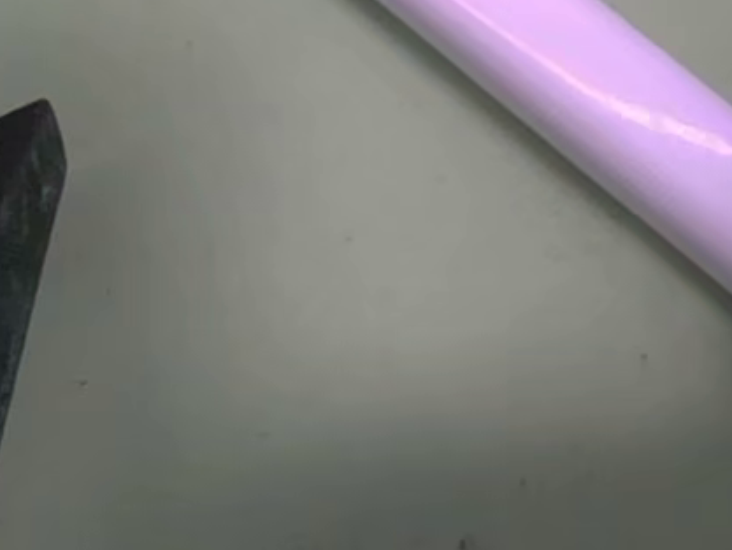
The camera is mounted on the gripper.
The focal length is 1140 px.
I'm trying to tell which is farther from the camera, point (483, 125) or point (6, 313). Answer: point (483, 125)
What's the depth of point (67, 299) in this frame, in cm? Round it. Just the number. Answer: 14
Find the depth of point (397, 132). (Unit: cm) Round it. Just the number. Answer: 14
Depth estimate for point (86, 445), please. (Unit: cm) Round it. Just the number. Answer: 14
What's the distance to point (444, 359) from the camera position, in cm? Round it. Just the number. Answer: 14
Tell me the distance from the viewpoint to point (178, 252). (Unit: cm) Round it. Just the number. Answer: 14
